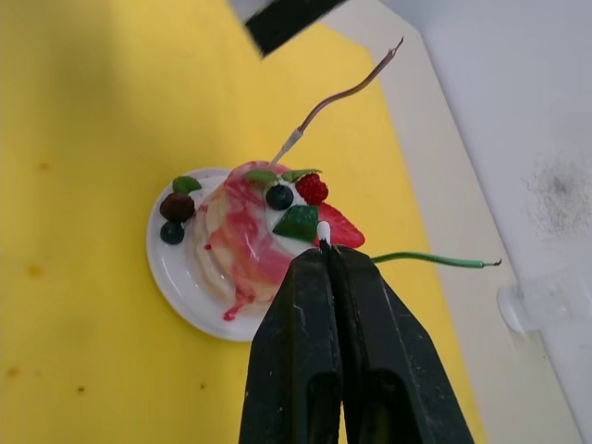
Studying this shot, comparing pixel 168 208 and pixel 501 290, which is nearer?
pixel 168 208

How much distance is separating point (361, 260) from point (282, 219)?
10.9 centimetres

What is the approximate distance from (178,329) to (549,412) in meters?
0.523

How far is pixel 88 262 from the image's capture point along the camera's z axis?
0.636ft

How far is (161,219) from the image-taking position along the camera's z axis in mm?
219

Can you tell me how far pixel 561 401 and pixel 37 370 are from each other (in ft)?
2.081

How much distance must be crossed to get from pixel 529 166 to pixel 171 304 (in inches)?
24.52

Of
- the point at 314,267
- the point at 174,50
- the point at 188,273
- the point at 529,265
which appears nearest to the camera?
the point at 314,267

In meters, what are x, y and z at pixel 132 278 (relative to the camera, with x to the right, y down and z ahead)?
(-0.095, 0.034, 0.206)

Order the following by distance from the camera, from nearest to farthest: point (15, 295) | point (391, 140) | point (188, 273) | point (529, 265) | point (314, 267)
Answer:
1. point (314, 267)
2. point (15, 295)
3. point (188, 273)
4. point (391, 140)
5. point (529, 265)

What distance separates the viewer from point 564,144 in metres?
0.563

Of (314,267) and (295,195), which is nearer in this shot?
(314,267)

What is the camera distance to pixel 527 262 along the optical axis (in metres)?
0.578

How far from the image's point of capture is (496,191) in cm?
63.4

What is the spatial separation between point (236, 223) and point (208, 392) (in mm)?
101

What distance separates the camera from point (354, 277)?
76 mm

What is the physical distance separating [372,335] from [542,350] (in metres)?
0.617

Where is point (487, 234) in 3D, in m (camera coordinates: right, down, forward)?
(0.311, 0.024, 0.582)

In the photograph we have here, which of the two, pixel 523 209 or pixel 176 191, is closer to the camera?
pixel 176 191

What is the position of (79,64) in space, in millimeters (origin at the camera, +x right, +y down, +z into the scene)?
(-147, -105, 238)

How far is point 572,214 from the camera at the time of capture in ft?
1.779

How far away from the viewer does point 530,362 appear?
498 mm

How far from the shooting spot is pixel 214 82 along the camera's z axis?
31.2 cm
